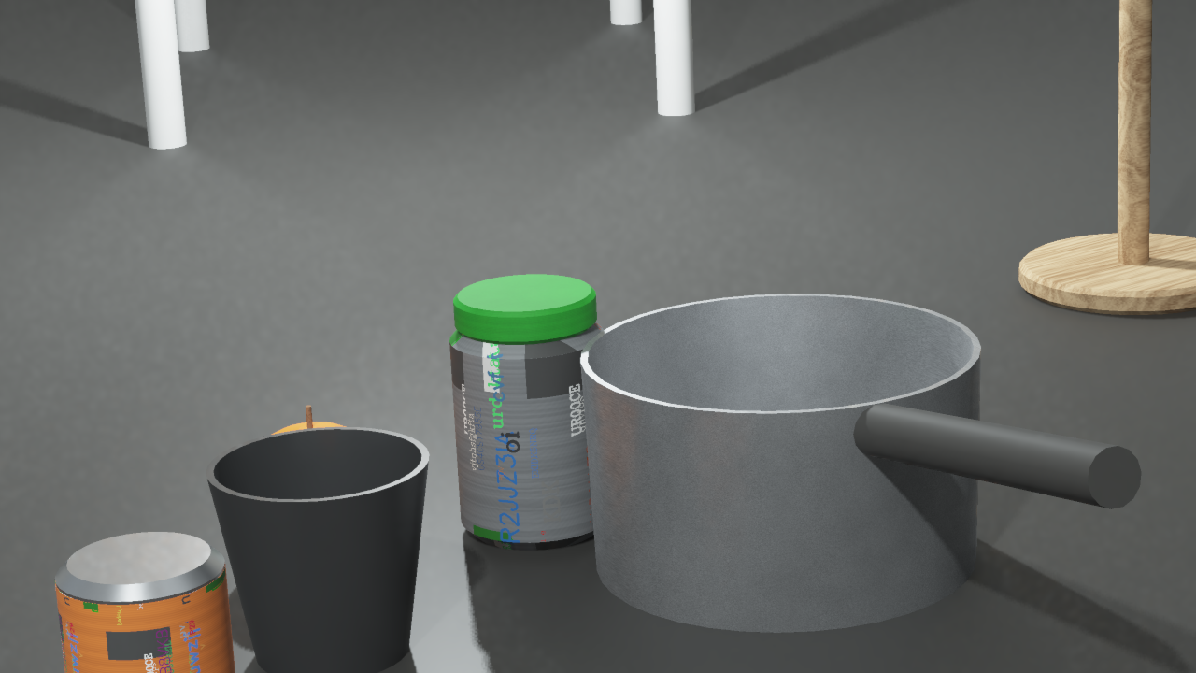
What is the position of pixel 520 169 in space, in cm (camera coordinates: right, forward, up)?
(-5.4, 192.7, 11.6)

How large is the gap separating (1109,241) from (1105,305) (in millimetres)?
105

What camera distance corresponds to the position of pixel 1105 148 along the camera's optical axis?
190.8cm

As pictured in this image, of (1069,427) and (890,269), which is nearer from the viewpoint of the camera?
(1069,427)

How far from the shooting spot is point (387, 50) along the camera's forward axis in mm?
2371

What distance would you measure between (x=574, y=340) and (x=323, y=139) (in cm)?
87.3

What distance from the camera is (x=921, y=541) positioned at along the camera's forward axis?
44.73 inches

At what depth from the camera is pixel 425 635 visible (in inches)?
45.01

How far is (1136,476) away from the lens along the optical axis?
0.96m

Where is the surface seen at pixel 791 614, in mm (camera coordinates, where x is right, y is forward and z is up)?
(79, 1126, -113)

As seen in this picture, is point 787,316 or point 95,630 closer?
point 95,630

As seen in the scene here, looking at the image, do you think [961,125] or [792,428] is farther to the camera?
[961,125]

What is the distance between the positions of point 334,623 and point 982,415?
0.42 meters

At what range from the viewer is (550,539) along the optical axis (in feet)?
4.01

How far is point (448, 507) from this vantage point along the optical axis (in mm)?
1287

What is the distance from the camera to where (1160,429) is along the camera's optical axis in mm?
1345

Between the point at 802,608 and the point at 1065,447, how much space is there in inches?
7.44
